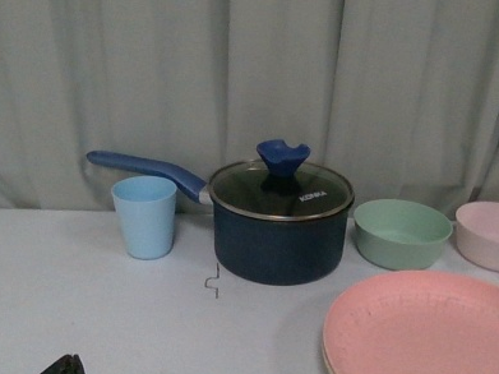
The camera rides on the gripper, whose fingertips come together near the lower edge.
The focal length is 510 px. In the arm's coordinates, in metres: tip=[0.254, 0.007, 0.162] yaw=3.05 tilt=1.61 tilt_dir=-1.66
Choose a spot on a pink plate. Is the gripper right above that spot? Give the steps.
Pink plate: pixel (419, 341)
Where the gripper would land: below the picture
Offset right in the picture: about 0.176 m
Offset up in the picture: about 0.313 m
Picture right, in the arm's axes = (cos(yaw), sin(yaw)) = (cos(3.05), sin(3.05)) = (-0.996, 0.091)
Picture up, in the arm's axes = (-sin(yaw), cos(yaw)) = (-0.091, -0.996)
Move = offset right * picture right + offset up * picture up = 0.176 * (-0.996, 0.091) + 0.313 * (-0.091, -0.996) = (-0.204, -0.296) m
Goal = tip + move = (0.254, 0.007) + (-0.204, -0.296) = (0.050, -0.289) m
Distance to move = sqrt((-0.204)^2 + (-0.296)^2) = 0.359 m
Lined up (within 0.02 m)? 0.359 >= 0.02, so no
